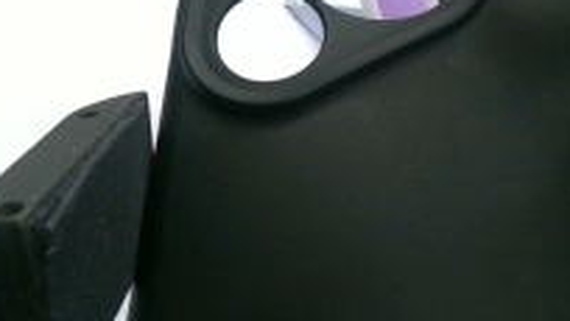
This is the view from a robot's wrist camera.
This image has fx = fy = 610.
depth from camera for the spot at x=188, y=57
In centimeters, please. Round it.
~9cm

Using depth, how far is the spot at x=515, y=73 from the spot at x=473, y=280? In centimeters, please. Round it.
~3cm

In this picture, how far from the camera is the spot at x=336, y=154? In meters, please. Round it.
~0.08m

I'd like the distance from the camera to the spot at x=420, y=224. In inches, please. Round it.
~3in

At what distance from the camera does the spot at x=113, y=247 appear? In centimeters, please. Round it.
~8cm

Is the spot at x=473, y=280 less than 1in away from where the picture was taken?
No

